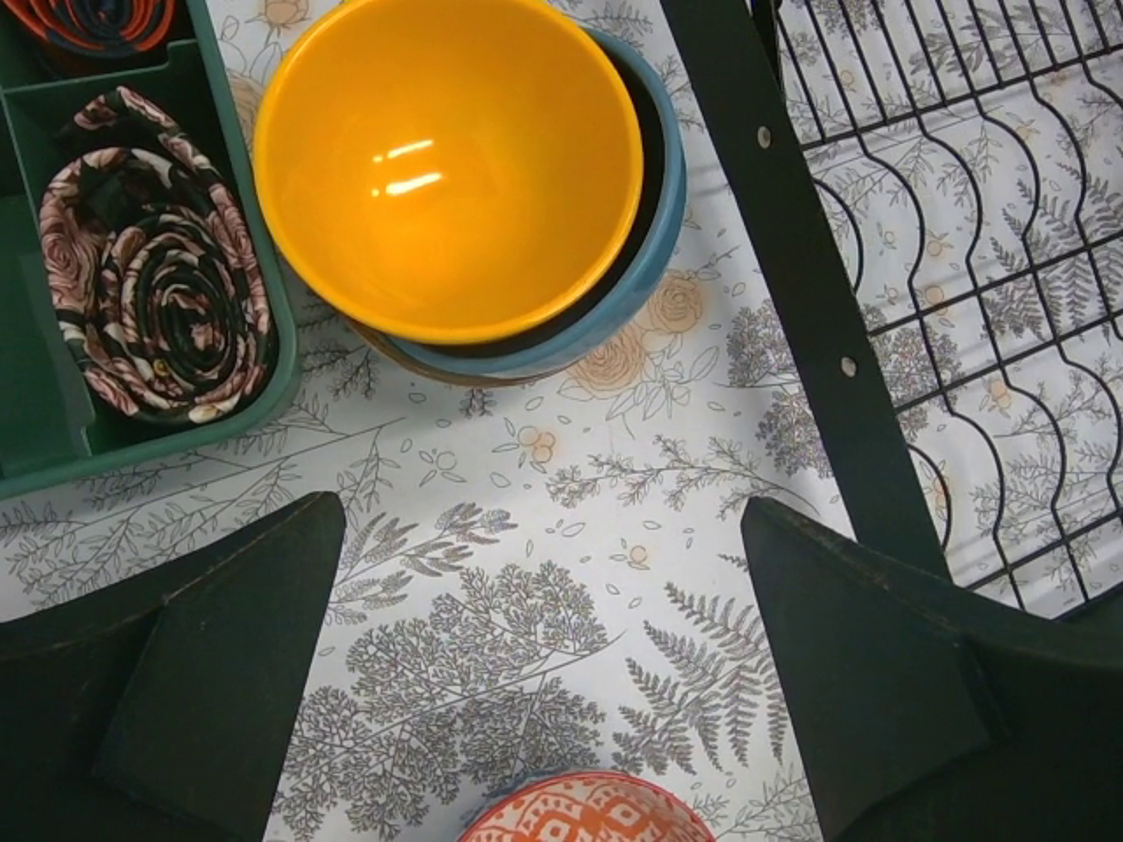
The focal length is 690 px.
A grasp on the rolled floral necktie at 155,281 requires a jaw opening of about 5.9 cm.
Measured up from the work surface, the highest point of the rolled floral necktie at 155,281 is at 8.3 cm.
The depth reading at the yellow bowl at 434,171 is 22.3 cm.
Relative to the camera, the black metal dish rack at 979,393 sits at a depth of 34.9 cm.
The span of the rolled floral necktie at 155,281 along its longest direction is 10.2 cm.
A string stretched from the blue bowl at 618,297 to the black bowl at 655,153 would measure 4.6 cm.
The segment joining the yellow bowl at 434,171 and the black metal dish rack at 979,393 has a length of 29.5 cm.
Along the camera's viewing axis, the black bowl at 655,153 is 20.0 cm out.
